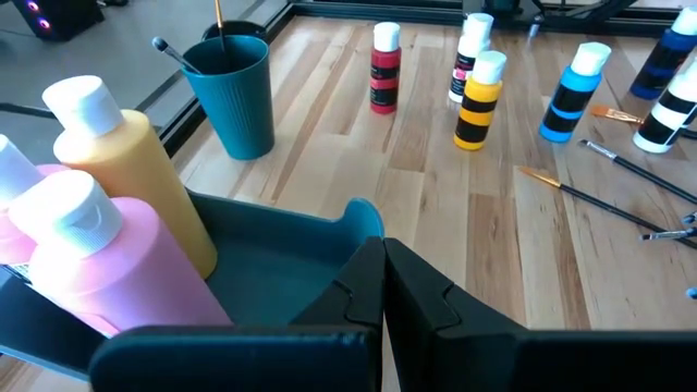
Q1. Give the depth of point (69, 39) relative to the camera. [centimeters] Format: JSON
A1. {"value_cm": 278.8}

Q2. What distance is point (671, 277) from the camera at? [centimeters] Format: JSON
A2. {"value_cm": 27.3}

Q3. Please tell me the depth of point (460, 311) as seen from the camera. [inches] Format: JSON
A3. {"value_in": 2.5}

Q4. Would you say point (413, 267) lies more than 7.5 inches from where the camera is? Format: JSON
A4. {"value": false}

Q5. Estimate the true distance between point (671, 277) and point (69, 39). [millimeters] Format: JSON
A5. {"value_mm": 3789}

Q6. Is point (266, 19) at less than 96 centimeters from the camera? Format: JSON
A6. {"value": true}

